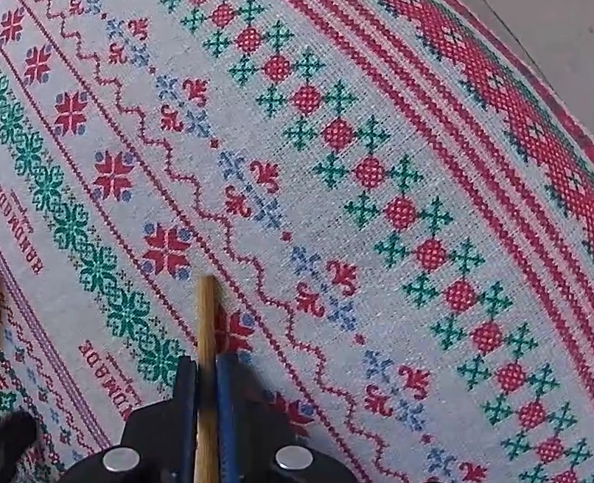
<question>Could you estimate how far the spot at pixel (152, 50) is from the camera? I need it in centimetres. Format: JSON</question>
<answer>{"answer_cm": 11.8}</answer>
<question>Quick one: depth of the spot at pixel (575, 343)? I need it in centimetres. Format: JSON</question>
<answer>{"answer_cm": 8.8}</answer>
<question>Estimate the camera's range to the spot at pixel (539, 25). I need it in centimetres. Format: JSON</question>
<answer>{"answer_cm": 30.4}</answer>
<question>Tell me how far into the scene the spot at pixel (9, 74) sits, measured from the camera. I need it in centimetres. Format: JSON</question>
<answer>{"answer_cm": 14.1}</answer>
